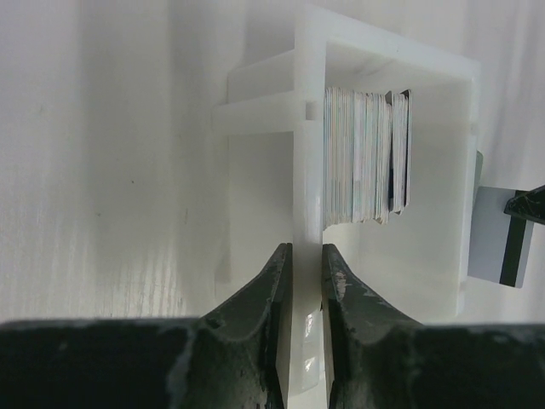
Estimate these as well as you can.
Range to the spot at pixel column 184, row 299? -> 194 millimetres
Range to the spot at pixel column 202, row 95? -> 186 millimetres
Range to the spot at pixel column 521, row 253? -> 294 millimetres
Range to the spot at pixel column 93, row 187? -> 166 millimetres
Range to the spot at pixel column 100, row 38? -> 161 millimetres
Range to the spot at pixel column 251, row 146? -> 177 millimetres
